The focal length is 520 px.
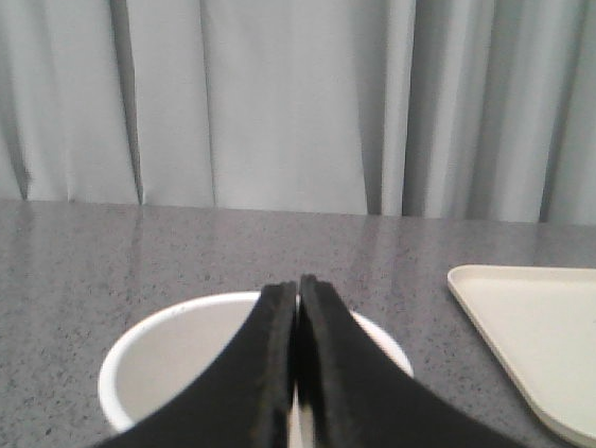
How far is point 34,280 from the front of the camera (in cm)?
41.8

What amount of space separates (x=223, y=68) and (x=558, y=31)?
0.385 metres

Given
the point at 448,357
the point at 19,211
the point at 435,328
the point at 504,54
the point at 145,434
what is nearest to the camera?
the point at 145,434

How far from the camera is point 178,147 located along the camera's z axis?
0.606 metres

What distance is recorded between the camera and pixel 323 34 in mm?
576

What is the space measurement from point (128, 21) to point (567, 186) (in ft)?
1.875

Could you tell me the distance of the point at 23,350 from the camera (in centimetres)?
32.2

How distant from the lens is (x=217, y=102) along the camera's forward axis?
61.0 cm

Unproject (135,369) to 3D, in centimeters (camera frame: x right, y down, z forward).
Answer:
(-5.3, 4.7, 17.2)

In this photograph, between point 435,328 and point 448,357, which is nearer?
point 448,357

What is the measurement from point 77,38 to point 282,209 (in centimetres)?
29.9

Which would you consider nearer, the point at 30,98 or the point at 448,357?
the point at 448,357

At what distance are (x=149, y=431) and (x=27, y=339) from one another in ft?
1.042

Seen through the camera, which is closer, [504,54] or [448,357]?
[448,357]

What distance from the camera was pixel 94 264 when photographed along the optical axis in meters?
0.454

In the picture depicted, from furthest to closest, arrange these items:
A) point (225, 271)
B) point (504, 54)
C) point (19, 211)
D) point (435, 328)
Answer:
point (504, 54) → point (19, 211) → point (225, 271) → point (435, 328)

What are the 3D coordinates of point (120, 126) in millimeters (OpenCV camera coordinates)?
(-206, -112, 599)

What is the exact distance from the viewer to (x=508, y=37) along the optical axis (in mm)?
616

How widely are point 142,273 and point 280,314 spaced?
1.200ft

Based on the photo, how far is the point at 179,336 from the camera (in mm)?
193

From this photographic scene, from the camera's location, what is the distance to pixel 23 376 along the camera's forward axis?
29.8 cm

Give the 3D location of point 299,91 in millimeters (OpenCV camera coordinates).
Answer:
(2, -154, 600)

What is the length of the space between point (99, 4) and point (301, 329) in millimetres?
563
